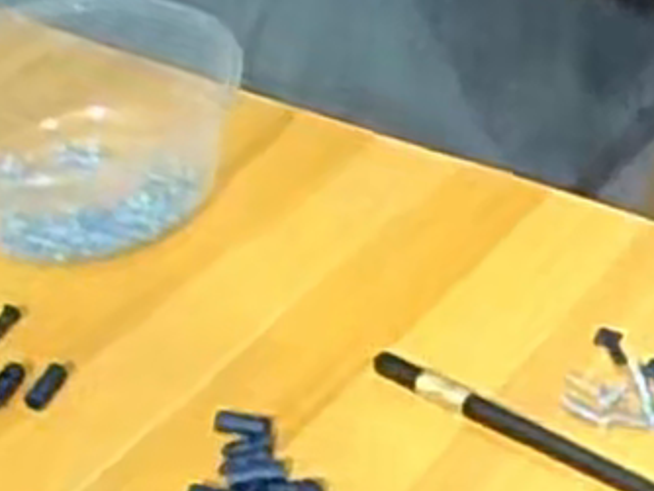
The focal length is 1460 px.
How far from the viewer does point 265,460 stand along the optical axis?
1.553 feet

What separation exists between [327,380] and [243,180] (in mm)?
123

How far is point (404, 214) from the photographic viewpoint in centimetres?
56.7

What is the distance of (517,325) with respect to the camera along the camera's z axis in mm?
512

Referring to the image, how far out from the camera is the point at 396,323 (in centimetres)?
51.9

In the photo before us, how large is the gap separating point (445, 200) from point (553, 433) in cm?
13.2

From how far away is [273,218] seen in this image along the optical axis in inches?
22.85

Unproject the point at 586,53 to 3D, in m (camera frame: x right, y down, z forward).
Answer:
(0.198, -0.147, 1.107)

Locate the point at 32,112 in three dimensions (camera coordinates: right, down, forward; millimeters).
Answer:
(-121, -55, 621)

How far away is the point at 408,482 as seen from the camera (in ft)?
1.527

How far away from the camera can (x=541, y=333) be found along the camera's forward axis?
50.8cm

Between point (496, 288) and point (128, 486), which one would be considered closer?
point (128, 486)

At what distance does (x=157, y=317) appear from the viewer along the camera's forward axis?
544mm

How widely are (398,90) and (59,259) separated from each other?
550mm

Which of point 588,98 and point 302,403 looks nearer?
point 302,403

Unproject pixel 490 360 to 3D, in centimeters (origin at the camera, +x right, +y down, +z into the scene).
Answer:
(5.6, 4.0, 49.9)

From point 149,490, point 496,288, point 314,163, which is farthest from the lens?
point 314,163

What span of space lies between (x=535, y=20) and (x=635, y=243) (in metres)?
0.564

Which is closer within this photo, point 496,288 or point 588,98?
point 496,288

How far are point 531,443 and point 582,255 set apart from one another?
98mm

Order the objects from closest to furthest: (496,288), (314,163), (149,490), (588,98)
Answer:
(149,490) < (496,288) < (314,163) < (588,98)

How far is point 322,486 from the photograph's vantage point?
1.518 feet

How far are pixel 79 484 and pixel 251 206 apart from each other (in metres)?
0.151
